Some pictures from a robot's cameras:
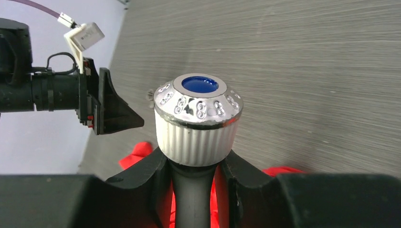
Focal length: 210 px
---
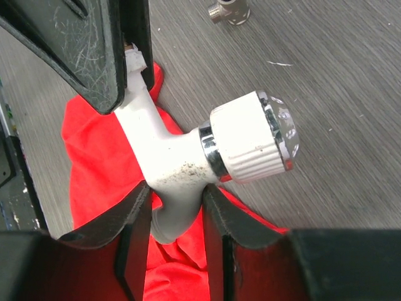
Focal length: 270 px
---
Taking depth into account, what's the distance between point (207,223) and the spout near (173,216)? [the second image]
3.0 centimeters
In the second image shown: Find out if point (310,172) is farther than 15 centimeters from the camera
Yes
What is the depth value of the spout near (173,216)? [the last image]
13.6 centimeters
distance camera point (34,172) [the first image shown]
69.7 centimeters
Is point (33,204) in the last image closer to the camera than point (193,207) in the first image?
No
